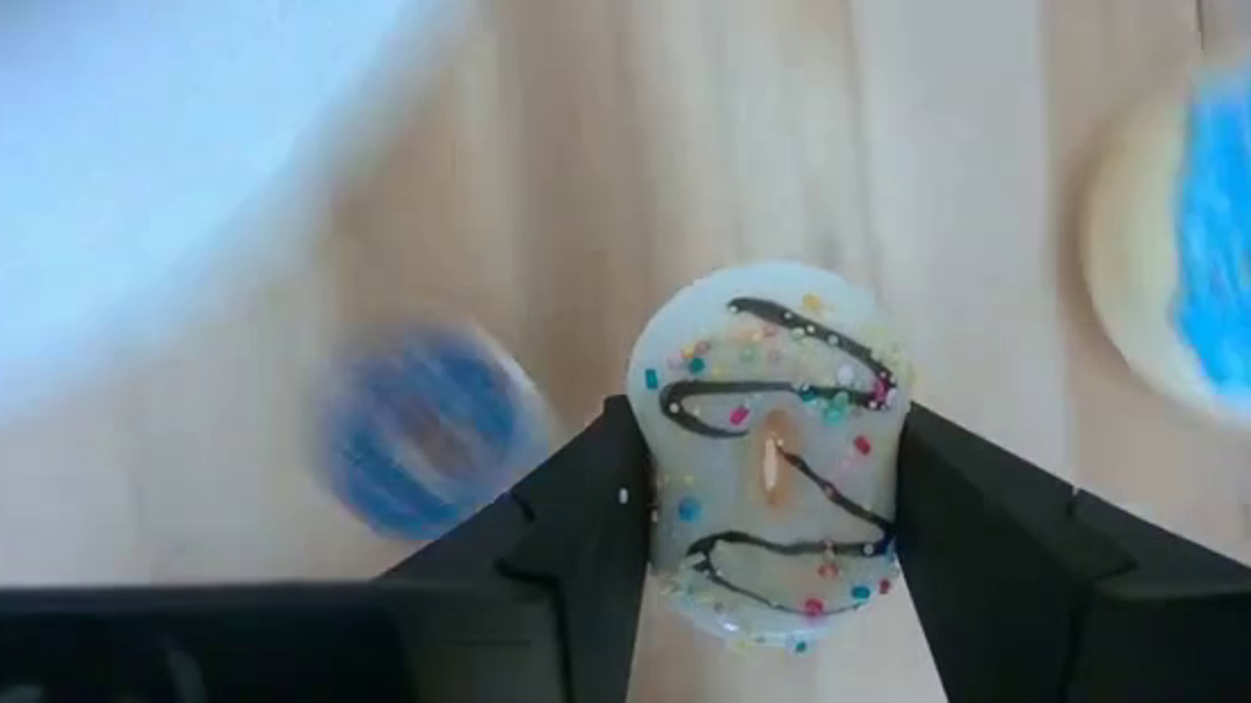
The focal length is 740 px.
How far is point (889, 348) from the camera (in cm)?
9.9
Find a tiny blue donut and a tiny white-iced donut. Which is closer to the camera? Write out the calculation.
Tiny blue donut: at (1249, 239), depth ≈ 14.7 cm
Tiny white-iced donut: at (767, 366), depth ≈ 9.6 cm
Comparison: 9.6 < 14.7
Answer: tiny white-iced donut
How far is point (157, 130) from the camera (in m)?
0.17
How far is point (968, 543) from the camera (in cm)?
7.8
